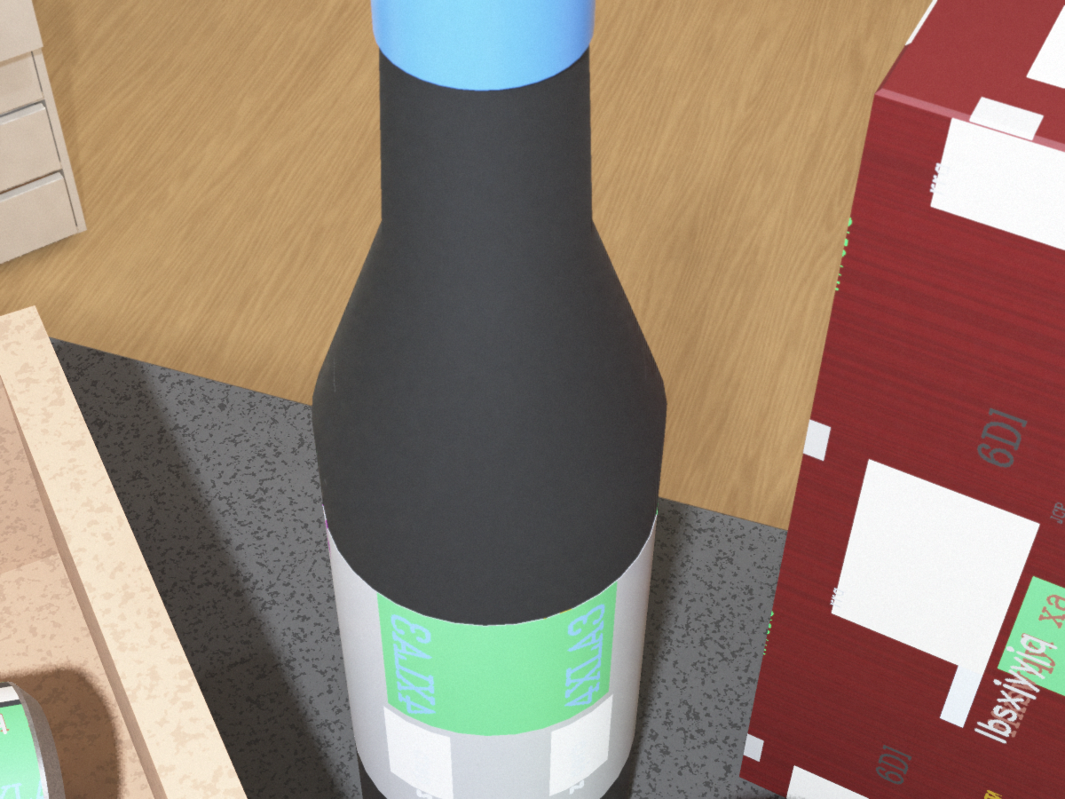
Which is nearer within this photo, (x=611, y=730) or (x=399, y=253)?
(x=399, y=253)

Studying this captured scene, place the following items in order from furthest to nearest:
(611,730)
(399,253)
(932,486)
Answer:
(611,730) → (932,486) → (399,253)

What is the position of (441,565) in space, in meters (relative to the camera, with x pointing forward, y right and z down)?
(0.267, -0.015, 0.027)

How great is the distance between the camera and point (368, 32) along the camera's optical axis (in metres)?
2.157

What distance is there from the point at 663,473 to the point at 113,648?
1.355 m

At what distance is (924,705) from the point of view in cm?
33.5

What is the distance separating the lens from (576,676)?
29.7 centimetres

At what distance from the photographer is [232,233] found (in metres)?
1.894

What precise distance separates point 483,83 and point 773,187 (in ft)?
5.834

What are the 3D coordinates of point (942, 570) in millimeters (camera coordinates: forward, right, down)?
(305, 75, 31)

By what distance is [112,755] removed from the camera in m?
0.387

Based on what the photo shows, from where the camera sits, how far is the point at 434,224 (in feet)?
0.767

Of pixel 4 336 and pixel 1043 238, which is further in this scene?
pixel 4 336

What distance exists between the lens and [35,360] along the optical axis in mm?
373

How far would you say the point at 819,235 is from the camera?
1.900 m

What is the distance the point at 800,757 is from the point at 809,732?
11 millimetres

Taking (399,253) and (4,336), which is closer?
(399,253)

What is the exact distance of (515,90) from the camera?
217 millimetres

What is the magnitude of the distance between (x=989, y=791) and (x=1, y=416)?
23.5 cm

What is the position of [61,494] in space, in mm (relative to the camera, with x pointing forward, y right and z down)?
(348, -98, 20)

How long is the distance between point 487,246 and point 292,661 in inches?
7.93

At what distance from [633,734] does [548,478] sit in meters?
0.107

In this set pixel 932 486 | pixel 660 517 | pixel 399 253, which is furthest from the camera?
pixel 660 517
